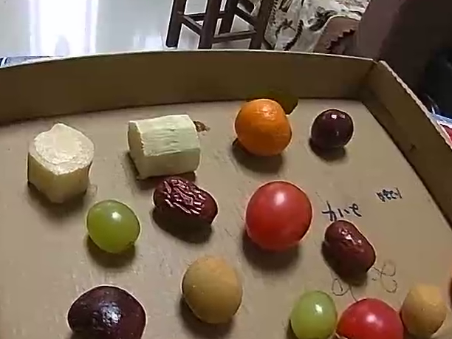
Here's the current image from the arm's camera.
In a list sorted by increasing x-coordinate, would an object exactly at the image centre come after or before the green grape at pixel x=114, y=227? after
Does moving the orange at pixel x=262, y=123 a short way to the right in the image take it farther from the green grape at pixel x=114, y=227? yes
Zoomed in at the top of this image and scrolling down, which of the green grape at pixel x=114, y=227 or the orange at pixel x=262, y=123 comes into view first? the orange
